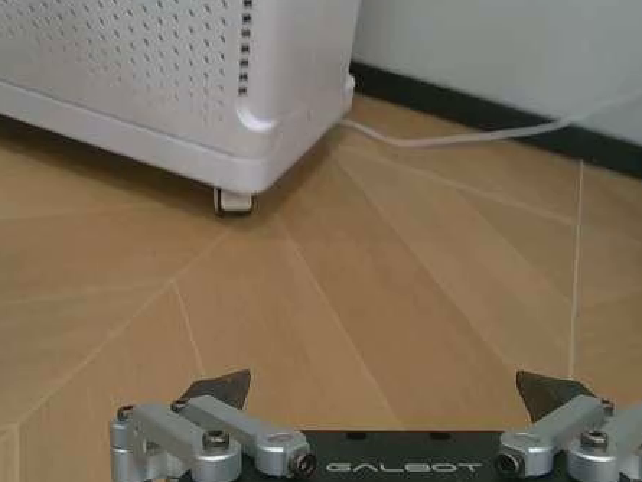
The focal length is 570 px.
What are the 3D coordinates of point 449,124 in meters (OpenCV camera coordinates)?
(0.234, -0.211, 1.021)

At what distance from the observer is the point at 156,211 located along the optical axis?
0.691 metres

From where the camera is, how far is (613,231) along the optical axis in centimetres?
80.4

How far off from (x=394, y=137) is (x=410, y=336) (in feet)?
1.539

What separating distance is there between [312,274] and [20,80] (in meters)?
0.408

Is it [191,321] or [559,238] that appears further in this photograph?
[559,238]

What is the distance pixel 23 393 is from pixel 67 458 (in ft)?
0.249

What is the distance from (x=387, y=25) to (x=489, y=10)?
0.181 meters

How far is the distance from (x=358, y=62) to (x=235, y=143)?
525mm

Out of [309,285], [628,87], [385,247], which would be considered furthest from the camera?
[628,87]

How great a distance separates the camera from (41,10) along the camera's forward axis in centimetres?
61.6

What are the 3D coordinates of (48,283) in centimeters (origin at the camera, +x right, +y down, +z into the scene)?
(-26.5, 4.2, 56.6)

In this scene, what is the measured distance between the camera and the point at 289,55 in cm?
58.4

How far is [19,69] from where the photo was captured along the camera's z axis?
2.195 feet

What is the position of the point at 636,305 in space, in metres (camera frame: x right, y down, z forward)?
(0.387, 0.079, 0.665)

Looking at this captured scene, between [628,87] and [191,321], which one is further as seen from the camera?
[628,87]

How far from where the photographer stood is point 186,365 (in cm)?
50.3

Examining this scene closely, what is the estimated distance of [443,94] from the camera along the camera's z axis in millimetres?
1014

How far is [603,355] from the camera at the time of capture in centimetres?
58.4

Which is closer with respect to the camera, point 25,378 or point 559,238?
point 25,378

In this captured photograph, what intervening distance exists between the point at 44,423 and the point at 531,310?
19.47 inches

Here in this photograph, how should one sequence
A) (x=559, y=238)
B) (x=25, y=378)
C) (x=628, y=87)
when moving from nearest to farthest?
1. (x=25, y=378)
2. (x=559, y=238)
3. (x=628, y=87)

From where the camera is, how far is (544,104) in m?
0.966
